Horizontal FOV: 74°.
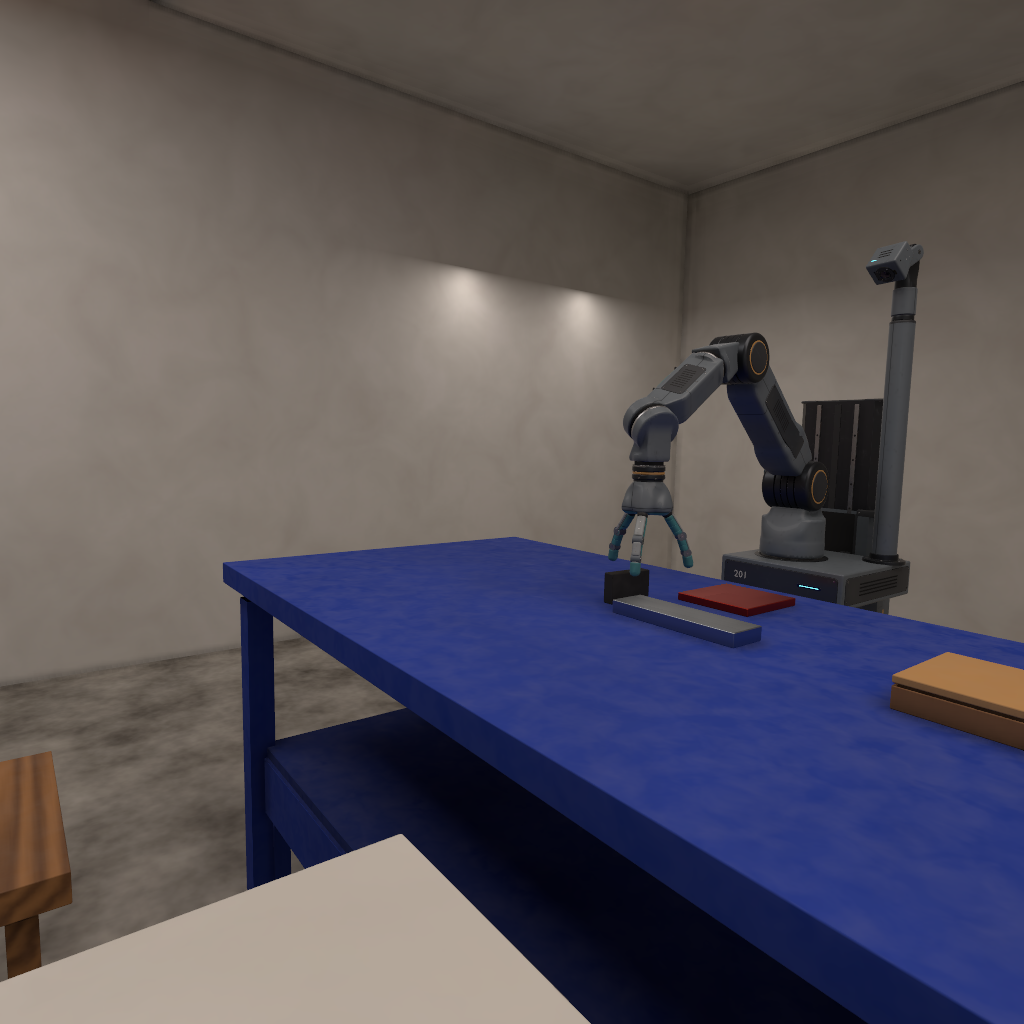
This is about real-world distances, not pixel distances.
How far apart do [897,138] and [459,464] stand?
3.347 metres

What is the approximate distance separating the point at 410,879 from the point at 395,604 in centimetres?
100.1

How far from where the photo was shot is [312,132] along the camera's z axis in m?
3.591

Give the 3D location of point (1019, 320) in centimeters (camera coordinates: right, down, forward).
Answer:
(276.6, -104.4, 368.9)

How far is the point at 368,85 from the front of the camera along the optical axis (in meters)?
3.748

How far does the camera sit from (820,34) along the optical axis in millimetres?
3251

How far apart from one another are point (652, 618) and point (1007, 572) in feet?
11.963

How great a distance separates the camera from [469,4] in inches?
121.20

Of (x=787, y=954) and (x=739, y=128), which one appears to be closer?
(x=787, y=954)

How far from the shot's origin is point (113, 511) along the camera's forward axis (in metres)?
3.209

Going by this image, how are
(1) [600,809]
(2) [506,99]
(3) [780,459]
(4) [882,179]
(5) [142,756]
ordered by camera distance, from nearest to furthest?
(1) [600,809], (3) [780,459], (5) [142,756], (2) [506,99], (4) [882,179]

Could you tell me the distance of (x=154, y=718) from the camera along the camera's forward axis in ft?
8.886

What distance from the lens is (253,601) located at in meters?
1.465

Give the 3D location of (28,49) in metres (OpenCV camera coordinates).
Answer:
(-2.040, -1.951, 2.856)

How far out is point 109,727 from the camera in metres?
2.618

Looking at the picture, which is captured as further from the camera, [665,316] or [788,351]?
[665,316]

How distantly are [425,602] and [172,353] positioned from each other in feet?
8.737

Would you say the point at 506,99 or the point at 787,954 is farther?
the point at 506,99

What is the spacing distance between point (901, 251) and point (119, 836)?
2479 mm

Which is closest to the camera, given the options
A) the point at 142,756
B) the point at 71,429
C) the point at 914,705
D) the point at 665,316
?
the point at 914,705

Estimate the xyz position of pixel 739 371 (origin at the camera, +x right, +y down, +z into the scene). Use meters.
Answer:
(0.454, -0.280, 1.350)

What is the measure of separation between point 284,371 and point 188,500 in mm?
836

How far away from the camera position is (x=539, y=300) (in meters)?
4.605
